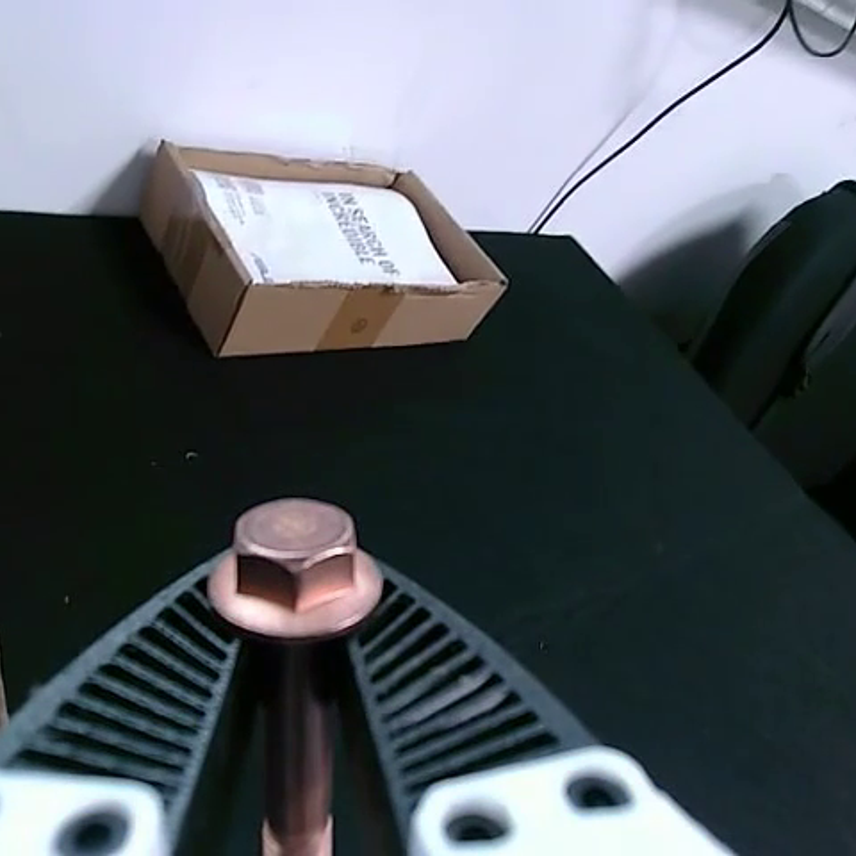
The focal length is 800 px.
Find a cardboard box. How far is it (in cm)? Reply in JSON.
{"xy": [243, 316], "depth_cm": 40.0}
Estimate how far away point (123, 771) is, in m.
0.082
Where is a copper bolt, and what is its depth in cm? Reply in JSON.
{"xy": [295, 587], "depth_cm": 10.2}
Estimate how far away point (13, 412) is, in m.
0.342
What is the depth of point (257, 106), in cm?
45.2
